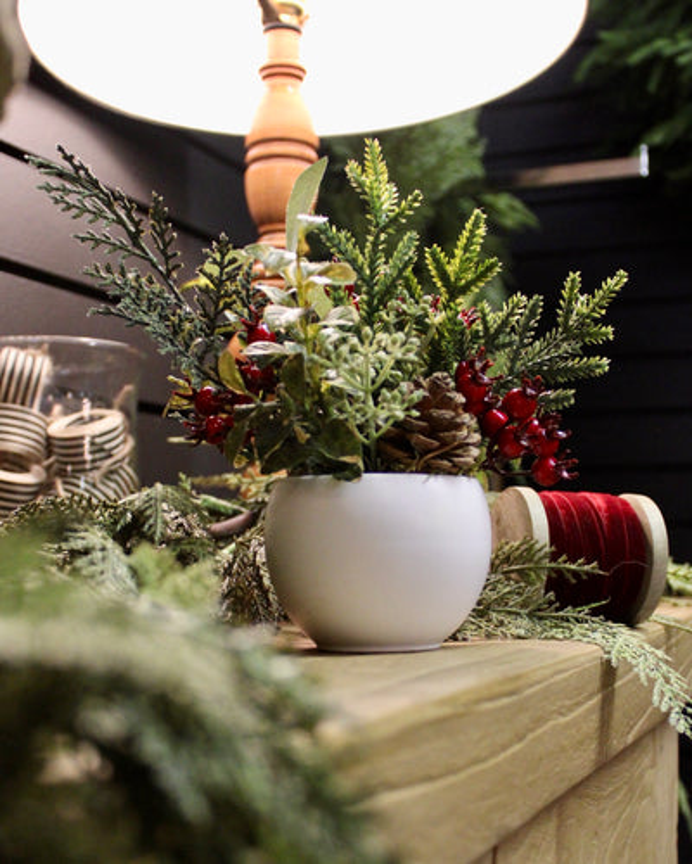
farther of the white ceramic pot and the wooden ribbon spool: The wooden ribbon spool.
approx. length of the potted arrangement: 0.281m.
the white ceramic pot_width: 0.107m.
